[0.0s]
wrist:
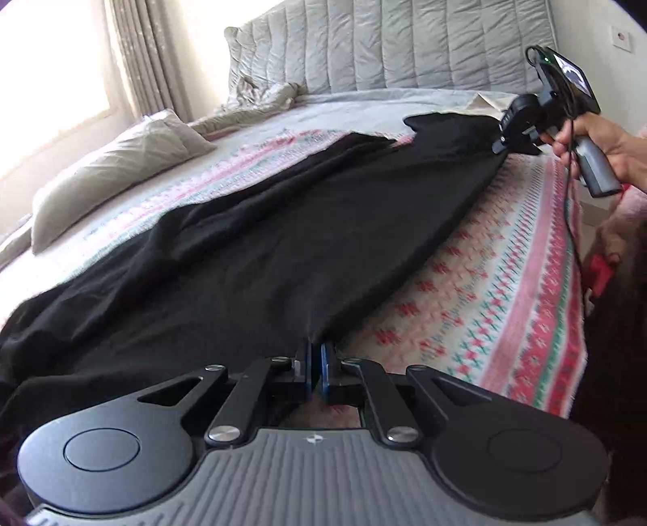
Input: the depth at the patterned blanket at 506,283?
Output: around 19.1cm
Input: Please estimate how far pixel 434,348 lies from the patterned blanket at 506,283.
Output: around 8.4cm
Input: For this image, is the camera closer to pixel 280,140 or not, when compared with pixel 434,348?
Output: no
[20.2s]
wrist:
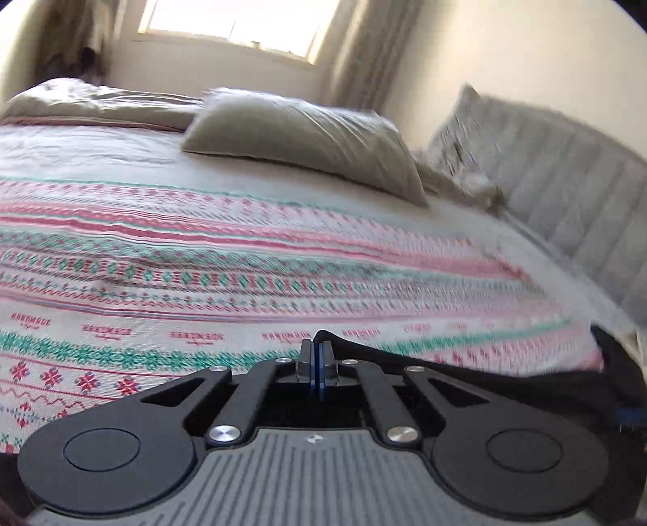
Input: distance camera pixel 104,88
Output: around 80.8cm
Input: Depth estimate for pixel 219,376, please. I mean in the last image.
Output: around 8.9cm
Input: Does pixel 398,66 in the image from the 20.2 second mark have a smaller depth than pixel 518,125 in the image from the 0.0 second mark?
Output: no
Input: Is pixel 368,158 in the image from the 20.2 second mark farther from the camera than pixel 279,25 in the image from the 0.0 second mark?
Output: no
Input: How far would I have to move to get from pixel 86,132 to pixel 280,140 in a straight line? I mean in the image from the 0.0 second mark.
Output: around 206.8cm
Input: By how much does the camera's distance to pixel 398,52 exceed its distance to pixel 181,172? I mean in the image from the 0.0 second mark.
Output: around 20.5cm
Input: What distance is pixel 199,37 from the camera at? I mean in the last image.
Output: around 145.3cm
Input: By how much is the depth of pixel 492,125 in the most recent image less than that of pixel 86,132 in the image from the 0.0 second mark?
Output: 39.1cm
